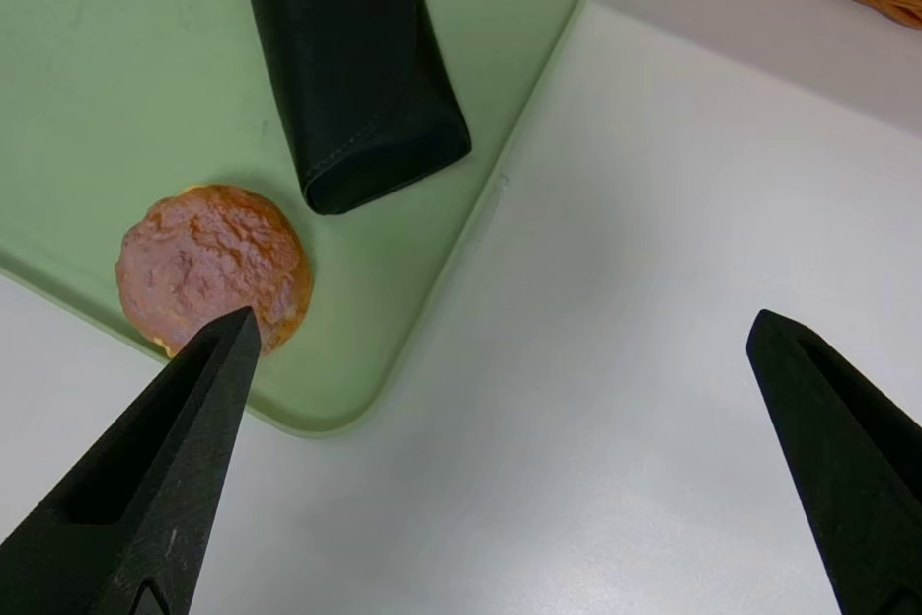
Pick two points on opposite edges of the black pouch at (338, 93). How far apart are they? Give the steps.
Actual size ≈ 6.9 cm
Endpoints: (280, 111), (442, 63)
Apparent size = √((442 − 280)² + (111 − 63)²) = 169 px
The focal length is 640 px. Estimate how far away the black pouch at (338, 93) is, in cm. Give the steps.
Depth = focal length × actual size ÷ apparent size = 640 × 6.9 ÷ 169 = 26.1 cm
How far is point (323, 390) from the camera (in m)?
0.282
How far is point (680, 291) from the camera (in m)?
0.267
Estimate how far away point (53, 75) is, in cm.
30.5
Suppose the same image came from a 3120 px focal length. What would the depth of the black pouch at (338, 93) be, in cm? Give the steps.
Depth = focal length × actual size ÷ apparent size = 3120 × 6.9 ÷ 169 = 127.4 cm
